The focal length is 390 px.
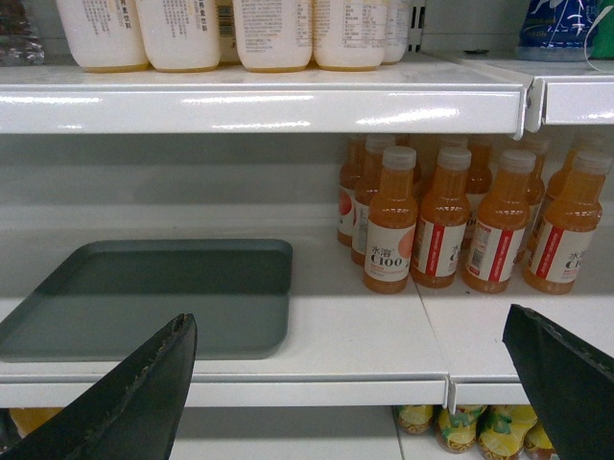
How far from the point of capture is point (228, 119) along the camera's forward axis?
26.8 centimetres

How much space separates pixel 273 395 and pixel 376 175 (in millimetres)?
313

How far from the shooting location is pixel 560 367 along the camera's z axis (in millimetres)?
81

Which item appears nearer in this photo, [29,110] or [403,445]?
[29,110]

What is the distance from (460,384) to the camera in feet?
1.320

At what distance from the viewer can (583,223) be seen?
47.5cm

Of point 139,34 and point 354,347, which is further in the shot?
point 354,347

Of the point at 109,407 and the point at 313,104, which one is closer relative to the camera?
the point at 109,407

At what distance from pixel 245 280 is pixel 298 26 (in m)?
0.349

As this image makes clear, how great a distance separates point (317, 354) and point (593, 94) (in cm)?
34.5

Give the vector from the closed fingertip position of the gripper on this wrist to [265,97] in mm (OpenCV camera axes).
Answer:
(-43, -120, 162)

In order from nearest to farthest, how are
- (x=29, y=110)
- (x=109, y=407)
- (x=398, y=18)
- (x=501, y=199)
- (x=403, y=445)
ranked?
(x=109, y=407)
(x=29, y=110)
(x=398, y=18)
(x=501, y=199)
(x=403, y=445)

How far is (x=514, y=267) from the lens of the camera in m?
0.572

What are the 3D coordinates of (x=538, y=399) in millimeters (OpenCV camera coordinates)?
(52, 37, 88)

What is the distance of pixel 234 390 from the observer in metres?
0.403

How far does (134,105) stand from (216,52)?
0.355 ft

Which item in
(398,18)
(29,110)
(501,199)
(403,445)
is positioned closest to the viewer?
(29,110)

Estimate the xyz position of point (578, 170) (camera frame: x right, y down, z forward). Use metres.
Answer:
(0.323, -0.083, 0.467)

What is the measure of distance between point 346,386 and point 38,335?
0.369 meters

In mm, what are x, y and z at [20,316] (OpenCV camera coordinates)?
(-372, 100, 481)

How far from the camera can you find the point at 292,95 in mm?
265

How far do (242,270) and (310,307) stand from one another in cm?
13.2

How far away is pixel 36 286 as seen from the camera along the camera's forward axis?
0.544 meters

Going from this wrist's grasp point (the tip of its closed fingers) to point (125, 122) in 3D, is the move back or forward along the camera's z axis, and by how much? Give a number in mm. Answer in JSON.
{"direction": "forward", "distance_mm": 160}

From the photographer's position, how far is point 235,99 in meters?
0.262

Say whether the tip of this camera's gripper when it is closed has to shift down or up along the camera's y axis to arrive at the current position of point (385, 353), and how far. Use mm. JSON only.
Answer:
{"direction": "down", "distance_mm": 109}

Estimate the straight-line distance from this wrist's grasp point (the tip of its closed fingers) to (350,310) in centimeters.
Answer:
40.4
